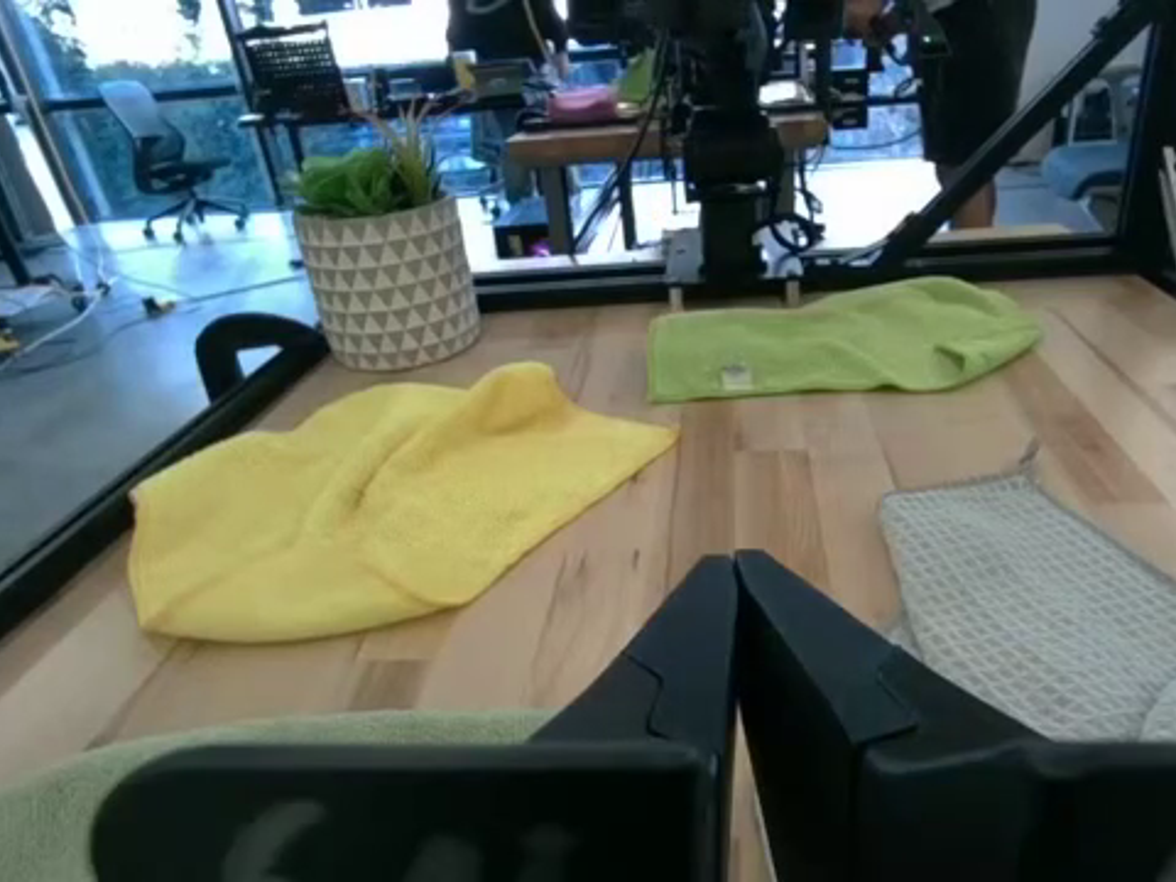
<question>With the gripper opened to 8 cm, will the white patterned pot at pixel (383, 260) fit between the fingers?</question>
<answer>no</answer>
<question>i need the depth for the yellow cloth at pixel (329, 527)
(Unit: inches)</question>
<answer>17.4 in</answer>
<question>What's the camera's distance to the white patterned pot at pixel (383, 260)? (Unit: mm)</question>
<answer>609 mm</answer>
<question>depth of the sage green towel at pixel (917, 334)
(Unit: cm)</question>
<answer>61.0 cm</answer>
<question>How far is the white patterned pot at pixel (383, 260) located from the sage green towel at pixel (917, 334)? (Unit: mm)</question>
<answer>415 mm</answer>
